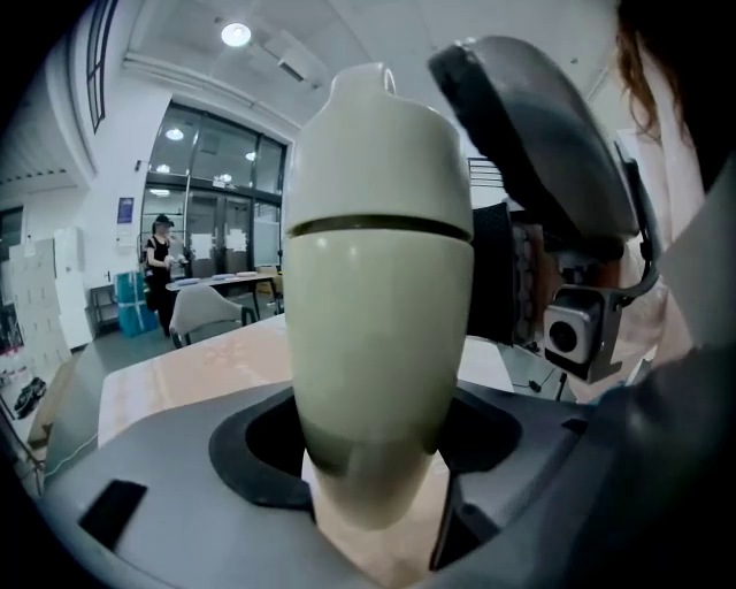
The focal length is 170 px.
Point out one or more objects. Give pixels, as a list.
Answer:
- cream bottle (380, 334)

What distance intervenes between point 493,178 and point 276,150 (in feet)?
19.892

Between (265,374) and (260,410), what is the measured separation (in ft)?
0.909

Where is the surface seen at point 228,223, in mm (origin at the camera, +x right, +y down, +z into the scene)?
(-3339, -1669, 3303)

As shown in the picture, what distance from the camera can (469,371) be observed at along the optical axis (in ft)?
1.092

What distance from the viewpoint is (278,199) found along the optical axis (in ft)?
14.607

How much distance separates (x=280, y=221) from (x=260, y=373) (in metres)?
5.541

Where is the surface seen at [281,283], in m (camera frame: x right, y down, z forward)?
(-2.205, -0.259, 4.094)

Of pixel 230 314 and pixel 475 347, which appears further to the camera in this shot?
pixel 230 314

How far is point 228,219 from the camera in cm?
327.4

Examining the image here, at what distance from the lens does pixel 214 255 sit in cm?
312.8

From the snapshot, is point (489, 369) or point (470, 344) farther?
point (470, 344)

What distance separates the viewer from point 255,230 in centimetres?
403.6

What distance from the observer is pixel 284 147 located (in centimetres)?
416.0

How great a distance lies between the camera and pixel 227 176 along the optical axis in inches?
116.87

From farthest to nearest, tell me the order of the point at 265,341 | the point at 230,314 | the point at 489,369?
the point at 230,314 > the point at 265,341 > the point at 489,369

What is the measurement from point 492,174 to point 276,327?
5318mm

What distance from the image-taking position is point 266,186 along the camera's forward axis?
4.030m
